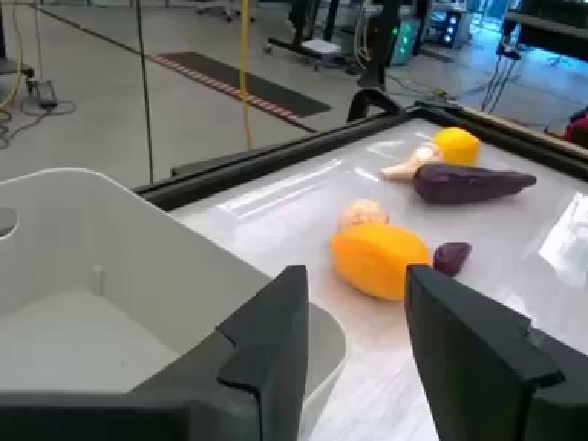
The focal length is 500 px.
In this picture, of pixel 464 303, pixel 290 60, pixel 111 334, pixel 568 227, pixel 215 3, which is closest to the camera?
pixel 464 303

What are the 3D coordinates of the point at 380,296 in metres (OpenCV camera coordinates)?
(0.062, 0.054, 0.354)

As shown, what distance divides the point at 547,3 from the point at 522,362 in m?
1.41

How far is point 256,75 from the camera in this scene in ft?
12.85

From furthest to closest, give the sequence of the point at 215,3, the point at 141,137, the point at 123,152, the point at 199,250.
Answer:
the point at 215,3, the point at 141,137, the point at 123,152, the point at 199,250

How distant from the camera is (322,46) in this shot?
471.0cm

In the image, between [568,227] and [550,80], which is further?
[550,80]

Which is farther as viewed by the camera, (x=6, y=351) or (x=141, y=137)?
(x=141, y=137)

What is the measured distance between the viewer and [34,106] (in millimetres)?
2700

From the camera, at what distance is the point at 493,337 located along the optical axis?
7.1cm

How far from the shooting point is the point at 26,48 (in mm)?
3422

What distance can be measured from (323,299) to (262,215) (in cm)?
11.6

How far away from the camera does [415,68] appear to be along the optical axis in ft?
16.36

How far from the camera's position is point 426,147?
54.7 centimetres

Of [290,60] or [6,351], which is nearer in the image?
[6,351]

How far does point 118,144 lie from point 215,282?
242.9cm

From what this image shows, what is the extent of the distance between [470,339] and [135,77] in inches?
144.29

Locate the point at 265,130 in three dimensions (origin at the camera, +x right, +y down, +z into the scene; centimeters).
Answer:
(-16.7, -53.8, 297.7)

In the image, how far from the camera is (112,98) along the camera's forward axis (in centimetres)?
301.1

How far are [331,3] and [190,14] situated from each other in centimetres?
167.8

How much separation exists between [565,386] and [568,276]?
43.5 cm

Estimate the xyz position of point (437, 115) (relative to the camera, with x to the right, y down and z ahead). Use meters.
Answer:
(0.224, -0.164, 0.764)

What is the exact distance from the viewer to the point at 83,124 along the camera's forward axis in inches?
103.02
